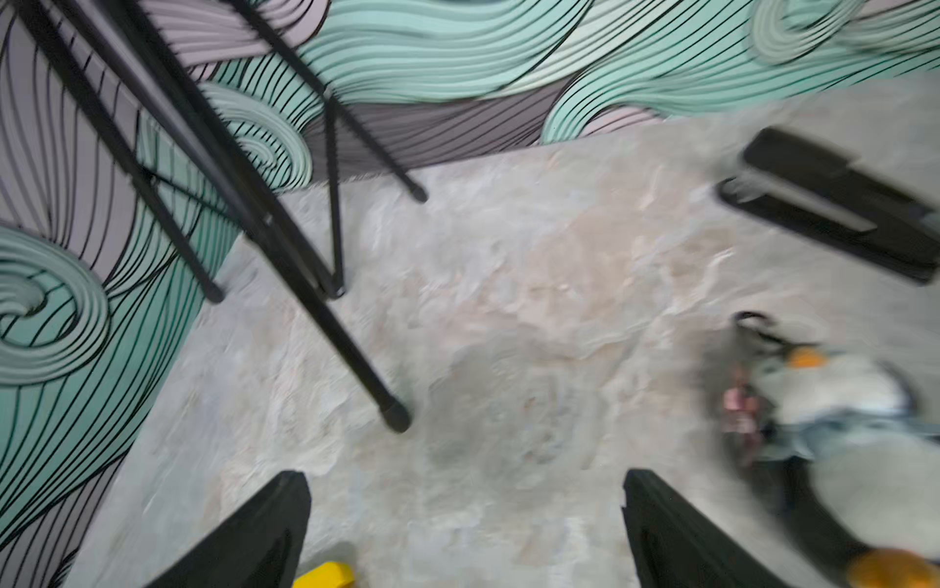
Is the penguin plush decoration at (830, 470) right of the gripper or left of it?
Compared with the jaws, the penguin plush decoration at (830, 470) is off to the right.
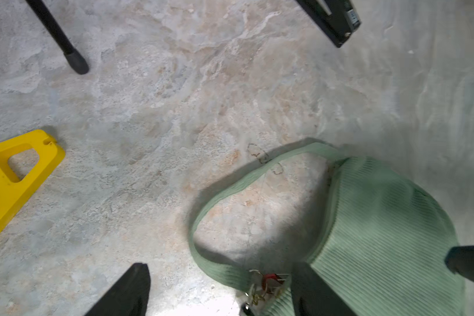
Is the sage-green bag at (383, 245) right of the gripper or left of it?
Compared with the jaws, the sage-green bag at (383, 245) is off to the right.
